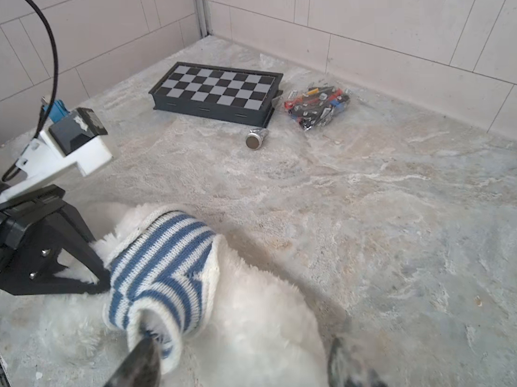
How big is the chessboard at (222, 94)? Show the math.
Real size ~ 24.6 cm
Edge pixels: (153, 87), (271, 100)
Size in the image = sqrt((271 - 153)**2 + (100 - 87)**2) = 119 px
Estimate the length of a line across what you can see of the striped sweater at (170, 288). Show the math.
Real size ~ 9.2 cm
Edge pixels: (117, 251), (208, 315)
Size in the image = sqrt((208 - 117)**2 + (315 - 251)**2) = 111 px
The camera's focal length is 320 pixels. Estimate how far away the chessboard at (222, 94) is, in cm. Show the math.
Distance from the camera = focal length * real size / size in the image = 320 * 24.6 / 119 = 66.2 cm
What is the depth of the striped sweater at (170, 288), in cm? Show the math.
Distance from the camera = focal length * real size / size in the image = 320 * 9.2 / 111 = 26.5 cm
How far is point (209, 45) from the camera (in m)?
0.856
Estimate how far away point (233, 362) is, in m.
0.235
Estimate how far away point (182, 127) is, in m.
0.615
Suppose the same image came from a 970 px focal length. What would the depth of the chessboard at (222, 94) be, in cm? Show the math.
Distance from the camera = focal length * real size / size in the image = 970 * 24.6 / 119 = 200.5 cm
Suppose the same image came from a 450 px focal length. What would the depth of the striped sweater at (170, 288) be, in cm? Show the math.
Distance from the camera = focal length * real size / size in the image = 450 * 9.2 / 111 = 37.3 cm
